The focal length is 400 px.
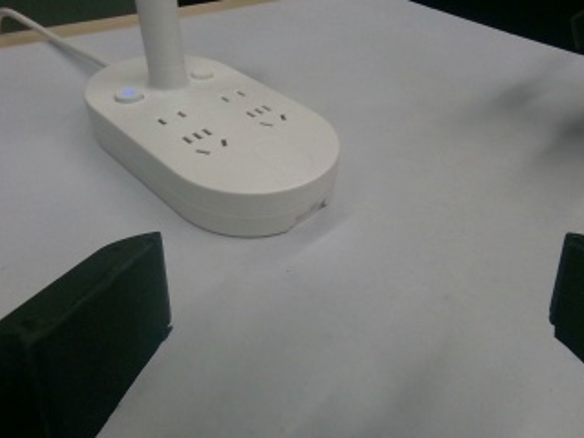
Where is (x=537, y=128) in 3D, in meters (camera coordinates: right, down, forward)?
(0.204, -0.075, 0.313)

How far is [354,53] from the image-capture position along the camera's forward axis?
0.399 meters

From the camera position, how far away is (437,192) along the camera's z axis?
0.245m

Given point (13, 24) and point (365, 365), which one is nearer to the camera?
point (365, 365)

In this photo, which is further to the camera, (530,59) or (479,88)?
(530,59)

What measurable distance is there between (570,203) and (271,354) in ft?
0.714

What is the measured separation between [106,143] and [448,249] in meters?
0.208

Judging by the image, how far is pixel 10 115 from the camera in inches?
11.07

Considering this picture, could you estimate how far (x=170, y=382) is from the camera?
153 mm

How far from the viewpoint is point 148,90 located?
254 millimetres

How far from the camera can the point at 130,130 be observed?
22.2 cm

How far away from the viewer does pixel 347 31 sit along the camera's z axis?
444 mm

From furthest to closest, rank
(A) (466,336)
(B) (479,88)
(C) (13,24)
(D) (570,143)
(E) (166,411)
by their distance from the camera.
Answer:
(C) (13,24) → (B) (479,88) → (D) (570,143) → (A) (466,336) → (E) (166,411)

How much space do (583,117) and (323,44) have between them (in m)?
0.257

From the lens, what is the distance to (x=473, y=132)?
30.1 cm

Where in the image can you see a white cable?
[35, 28]

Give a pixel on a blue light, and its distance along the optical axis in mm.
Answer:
(128, 92), 247 mm

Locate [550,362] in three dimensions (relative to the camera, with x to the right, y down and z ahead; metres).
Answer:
(0.113, 0.063, 0.163)
